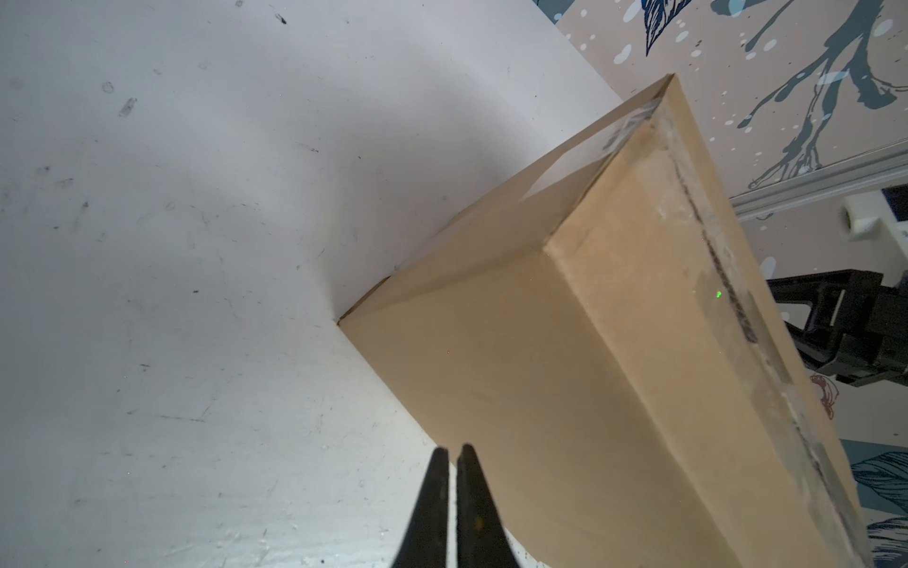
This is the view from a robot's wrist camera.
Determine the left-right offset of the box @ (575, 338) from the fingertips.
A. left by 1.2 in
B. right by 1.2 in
B. right by 1.2 in
